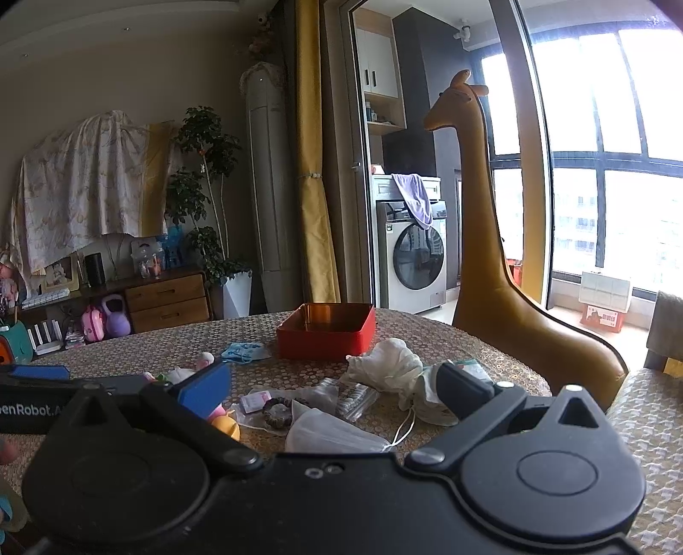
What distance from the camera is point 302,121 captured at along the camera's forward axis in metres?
1.673

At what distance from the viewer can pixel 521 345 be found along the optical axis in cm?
78.1

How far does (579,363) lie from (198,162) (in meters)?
2.174

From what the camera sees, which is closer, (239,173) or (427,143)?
(239,173)

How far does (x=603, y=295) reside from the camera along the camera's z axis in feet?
5.297

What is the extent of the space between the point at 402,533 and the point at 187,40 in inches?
106.63

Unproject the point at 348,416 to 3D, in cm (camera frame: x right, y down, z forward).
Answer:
(1.9, 18.3, 44.0)

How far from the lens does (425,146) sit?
89.15 inches

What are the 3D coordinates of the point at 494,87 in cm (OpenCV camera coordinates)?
(148.1, -190.4, 225.5)

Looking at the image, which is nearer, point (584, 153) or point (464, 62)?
point (584, 153)

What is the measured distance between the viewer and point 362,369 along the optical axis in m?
0.527

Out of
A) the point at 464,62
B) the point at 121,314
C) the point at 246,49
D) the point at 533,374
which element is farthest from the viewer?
the point at 464,62

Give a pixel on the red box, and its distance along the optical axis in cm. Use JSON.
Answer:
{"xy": [327, 332], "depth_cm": 61.3}

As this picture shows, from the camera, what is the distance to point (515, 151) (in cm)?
231.3

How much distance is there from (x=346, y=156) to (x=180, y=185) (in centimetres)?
102.5

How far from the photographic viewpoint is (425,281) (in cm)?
227.1

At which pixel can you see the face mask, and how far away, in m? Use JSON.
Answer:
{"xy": [333, 433], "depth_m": 0.368}

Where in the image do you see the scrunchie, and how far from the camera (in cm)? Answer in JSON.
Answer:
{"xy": [278, 412], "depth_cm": 45.8}

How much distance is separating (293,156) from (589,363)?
1864 millimetres

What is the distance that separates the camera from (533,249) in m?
0.967
